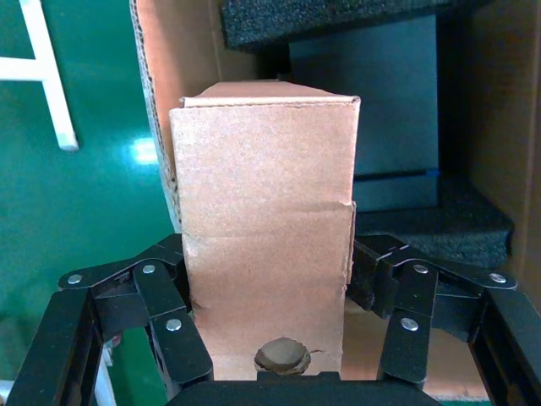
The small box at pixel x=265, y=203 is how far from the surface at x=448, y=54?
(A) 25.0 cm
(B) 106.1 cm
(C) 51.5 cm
C
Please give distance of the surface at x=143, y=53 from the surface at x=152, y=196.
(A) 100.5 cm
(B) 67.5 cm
A
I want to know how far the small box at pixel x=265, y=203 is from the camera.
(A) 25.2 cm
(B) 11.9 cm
B
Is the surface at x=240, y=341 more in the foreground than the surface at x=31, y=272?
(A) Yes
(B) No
A
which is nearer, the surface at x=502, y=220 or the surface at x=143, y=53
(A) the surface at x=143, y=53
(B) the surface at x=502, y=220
A
